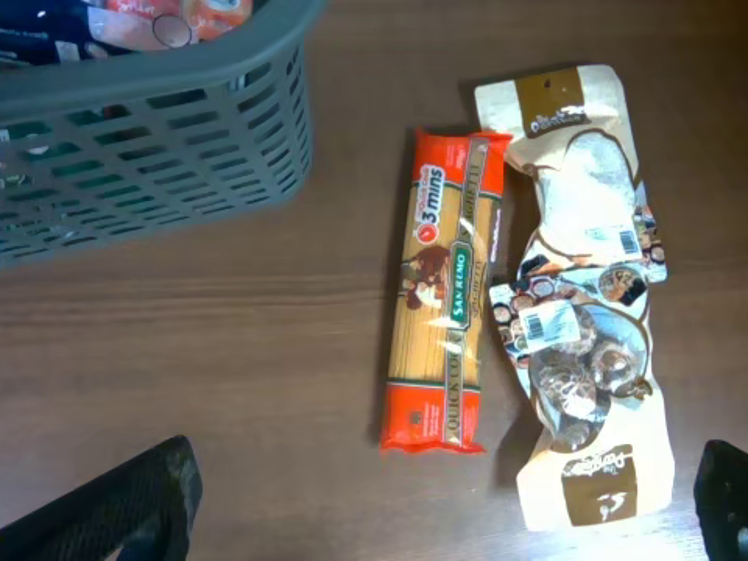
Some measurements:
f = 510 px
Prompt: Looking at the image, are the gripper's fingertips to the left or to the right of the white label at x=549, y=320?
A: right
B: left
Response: B

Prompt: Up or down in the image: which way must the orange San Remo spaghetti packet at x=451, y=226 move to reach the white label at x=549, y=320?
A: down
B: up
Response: A

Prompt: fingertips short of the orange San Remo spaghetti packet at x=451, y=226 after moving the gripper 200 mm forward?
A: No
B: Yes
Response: B

